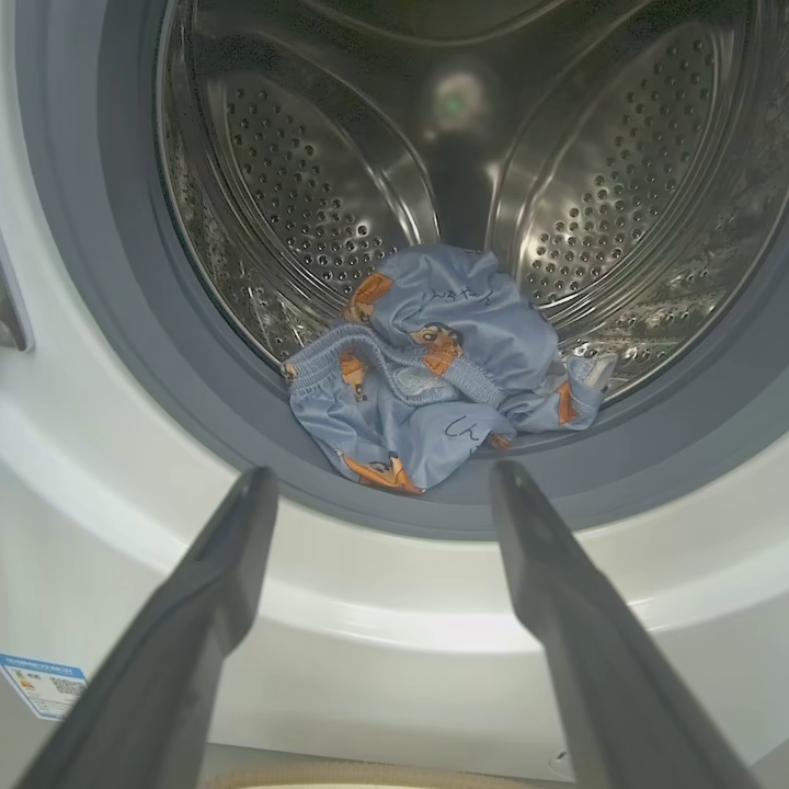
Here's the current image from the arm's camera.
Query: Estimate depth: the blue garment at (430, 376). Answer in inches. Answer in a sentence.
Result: The estimated depth of the blue garment at (430, 376) from the camera is 12.7 inches.
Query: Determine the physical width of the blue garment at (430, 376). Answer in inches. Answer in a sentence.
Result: The blue garment at (430, 376) is approximately 5.8 inches in width.
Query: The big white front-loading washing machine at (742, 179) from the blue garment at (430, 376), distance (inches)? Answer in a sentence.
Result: The vector from the big white front-loading washing machine at (742, 179) to the blue garment at (430, 376) has a length of 14.5 inches.
